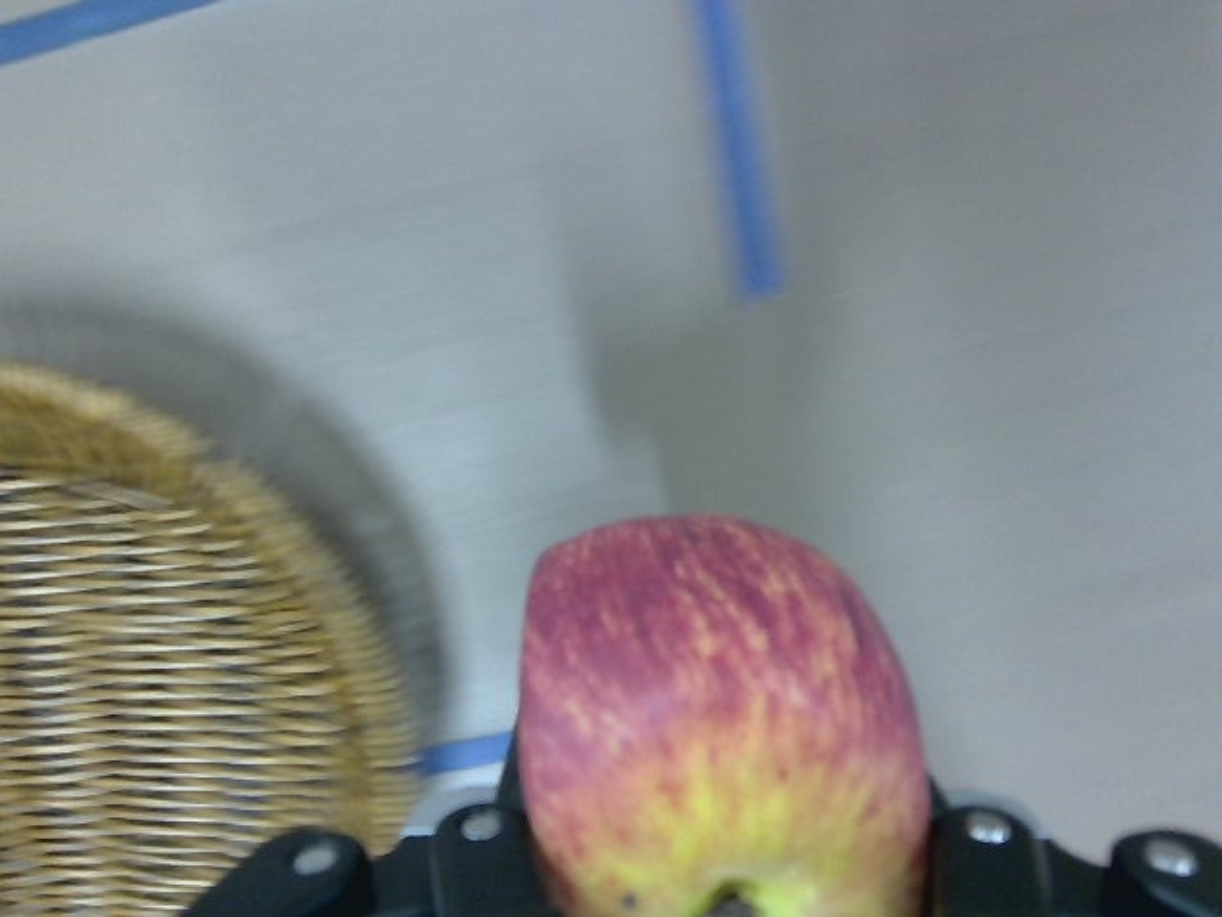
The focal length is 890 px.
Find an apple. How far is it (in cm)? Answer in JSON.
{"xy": [722, 763], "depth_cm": 10.2}
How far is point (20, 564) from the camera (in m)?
0.26
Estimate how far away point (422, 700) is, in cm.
27.3
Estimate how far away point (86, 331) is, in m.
0.25
